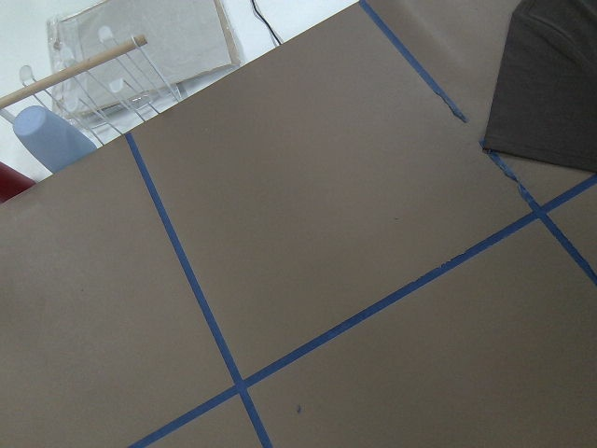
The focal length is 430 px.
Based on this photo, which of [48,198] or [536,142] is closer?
[536,142]

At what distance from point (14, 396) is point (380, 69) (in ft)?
2.11

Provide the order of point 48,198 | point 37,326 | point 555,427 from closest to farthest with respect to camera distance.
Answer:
point 555,427
point 37,326
point 48,198

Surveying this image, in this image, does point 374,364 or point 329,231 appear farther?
point 329,231

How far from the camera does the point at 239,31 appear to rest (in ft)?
2.64

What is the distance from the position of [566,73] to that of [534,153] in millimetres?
125

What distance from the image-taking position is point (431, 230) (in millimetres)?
522

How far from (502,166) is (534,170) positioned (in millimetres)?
36

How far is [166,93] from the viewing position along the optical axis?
0.77 m

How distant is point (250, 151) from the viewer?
60.0 cm

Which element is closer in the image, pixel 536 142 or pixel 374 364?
pixel 374 364

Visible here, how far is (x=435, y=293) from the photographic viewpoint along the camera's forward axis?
1.634 ft

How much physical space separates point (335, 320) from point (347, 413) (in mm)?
100

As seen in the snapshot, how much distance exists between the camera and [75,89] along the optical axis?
2.532 feet

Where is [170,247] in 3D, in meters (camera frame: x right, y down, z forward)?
(-0.170, 0.028, 0.574)

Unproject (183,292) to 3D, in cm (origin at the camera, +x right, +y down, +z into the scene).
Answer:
(-14.7, 8.4, 55.1)

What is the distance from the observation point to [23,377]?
0.55 meters

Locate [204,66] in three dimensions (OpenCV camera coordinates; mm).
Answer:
(-168, -284, 772)

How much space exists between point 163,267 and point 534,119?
1.667 feet

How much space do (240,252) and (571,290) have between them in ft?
1.26

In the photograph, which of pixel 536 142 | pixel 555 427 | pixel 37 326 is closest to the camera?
pixel 555 427

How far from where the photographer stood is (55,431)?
0.52 metres

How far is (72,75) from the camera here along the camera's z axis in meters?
0.63
